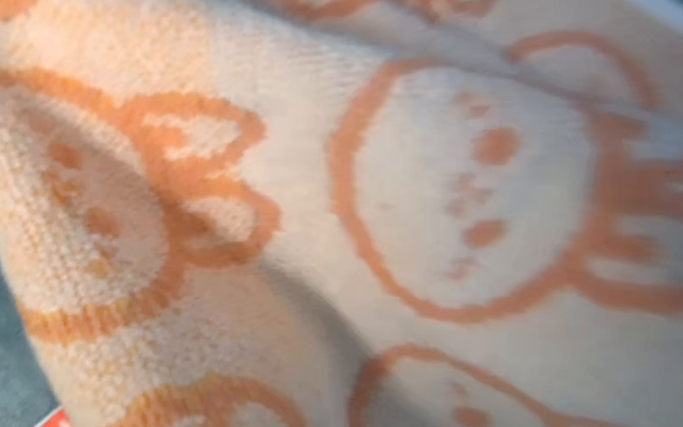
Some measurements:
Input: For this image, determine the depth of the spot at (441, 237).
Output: approx. 14.7 cm
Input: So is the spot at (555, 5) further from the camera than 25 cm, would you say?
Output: no
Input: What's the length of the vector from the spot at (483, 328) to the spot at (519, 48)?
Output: approx. 6.9 cm
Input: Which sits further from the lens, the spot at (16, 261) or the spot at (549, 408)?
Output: the spot at (549, 408)
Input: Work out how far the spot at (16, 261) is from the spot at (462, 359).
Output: approx. 10.4 cm
